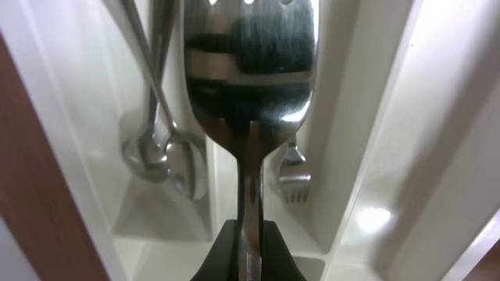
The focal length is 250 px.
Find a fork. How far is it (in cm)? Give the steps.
Location: (294, 174)
Edges: (280, 168), (308, 168)
Apparent size = 308 - 280 = 28 px
Actual size ≈ 2.5 cm
Distance from the camera = focal length · actual size / apparent size = 250 · 2.5 / 28 = 22.3 cm
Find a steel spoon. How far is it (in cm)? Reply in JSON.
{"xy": [184, 152], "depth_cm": 22.1}
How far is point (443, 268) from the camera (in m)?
0.217
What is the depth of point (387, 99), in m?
0.146
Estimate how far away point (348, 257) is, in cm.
28.9
